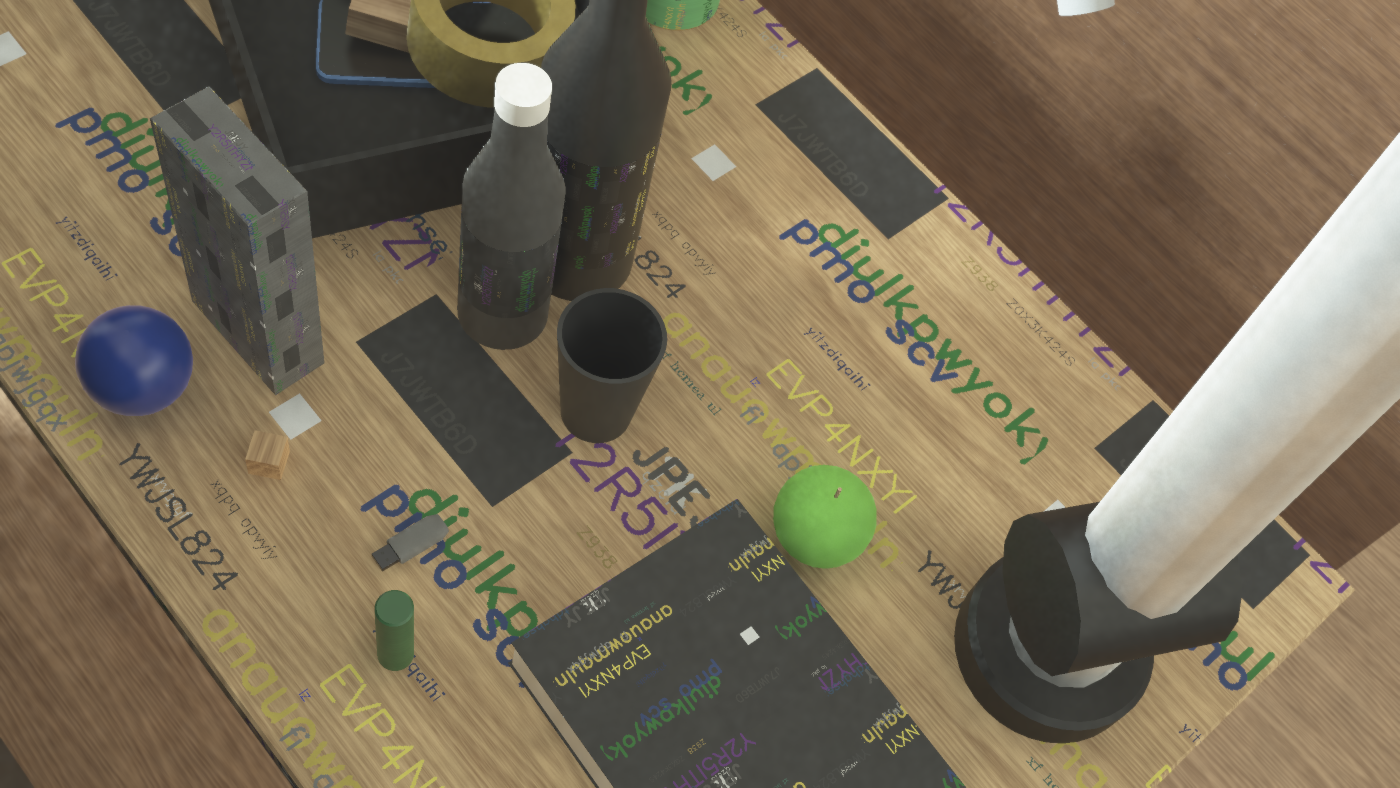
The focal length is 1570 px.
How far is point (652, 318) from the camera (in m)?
0.945
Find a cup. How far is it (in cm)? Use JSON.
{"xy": [608, 350], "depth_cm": 99.2}
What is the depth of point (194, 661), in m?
1.792
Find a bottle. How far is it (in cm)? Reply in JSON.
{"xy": [511, 217], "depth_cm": 90.0}
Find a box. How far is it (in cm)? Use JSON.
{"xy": [242, 237], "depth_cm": 84.1}
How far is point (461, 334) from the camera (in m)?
1.026
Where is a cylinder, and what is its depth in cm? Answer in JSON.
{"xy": [394, 630], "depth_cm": 85.2}
